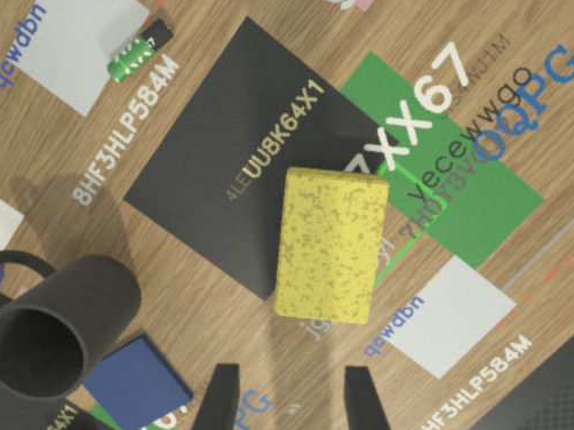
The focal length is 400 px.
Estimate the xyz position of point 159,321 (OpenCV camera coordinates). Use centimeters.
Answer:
(-10.6, 8.9, 33.3)

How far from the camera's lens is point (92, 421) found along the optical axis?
0.361 meters

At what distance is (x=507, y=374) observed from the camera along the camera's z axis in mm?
334

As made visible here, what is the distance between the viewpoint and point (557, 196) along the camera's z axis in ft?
0.967

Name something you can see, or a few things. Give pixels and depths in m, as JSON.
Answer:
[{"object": "tile", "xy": [136, 385], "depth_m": 0.340}, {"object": "battery", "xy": [140, 50], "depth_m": 0.266}, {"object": "mug", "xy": [45, 341], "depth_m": 0.296}, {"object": "sponge", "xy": [329, 244], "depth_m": 0.274}]

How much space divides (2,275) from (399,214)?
1.056 feet

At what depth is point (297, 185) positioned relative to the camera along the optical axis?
0.869 feet

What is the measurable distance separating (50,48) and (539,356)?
443mm

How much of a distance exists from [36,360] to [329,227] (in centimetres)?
22.6

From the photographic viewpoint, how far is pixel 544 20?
0.871 feet

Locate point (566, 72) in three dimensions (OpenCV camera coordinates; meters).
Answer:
(0.191, -0.097, 0.273)

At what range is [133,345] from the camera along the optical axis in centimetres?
33.0

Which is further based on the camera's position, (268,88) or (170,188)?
(170,188)

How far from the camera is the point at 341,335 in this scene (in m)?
0.330

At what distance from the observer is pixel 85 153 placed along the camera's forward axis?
11.77 inches

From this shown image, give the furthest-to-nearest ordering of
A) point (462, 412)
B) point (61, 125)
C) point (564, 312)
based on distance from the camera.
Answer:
point (462, 412) → point (564, 312) → point (61, 125)

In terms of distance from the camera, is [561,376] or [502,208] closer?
[502,208]

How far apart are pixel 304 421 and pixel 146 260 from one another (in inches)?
7.76
